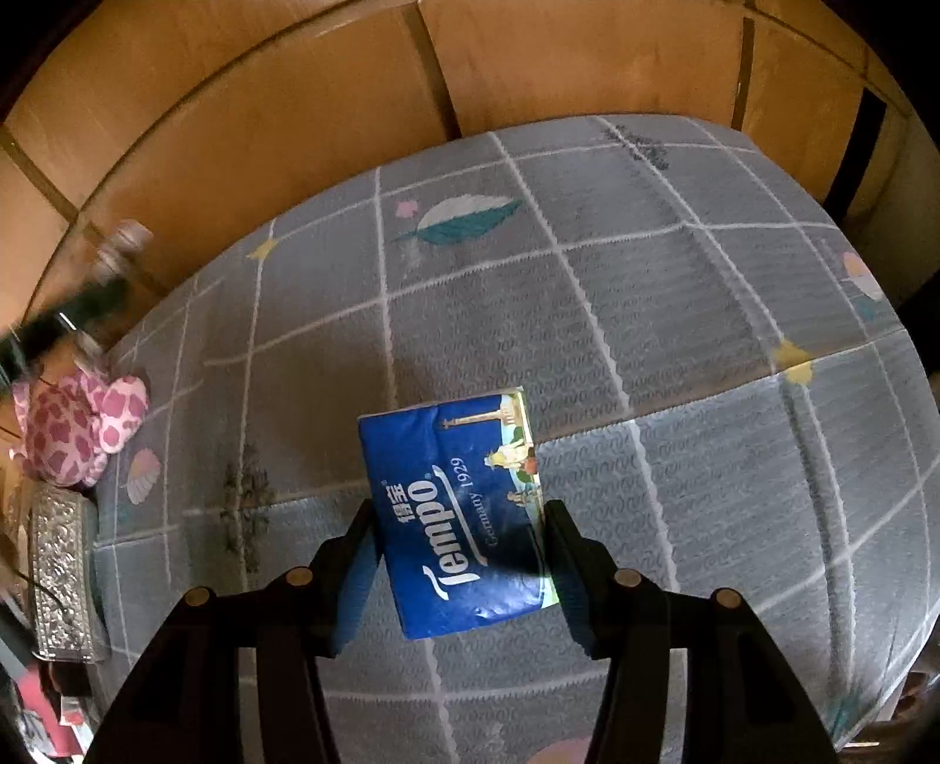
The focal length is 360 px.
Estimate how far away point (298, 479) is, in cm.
17.1
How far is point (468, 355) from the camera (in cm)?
17.5
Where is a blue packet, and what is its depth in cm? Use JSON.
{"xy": [452, 471], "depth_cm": 10.1}
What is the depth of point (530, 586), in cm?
9.8
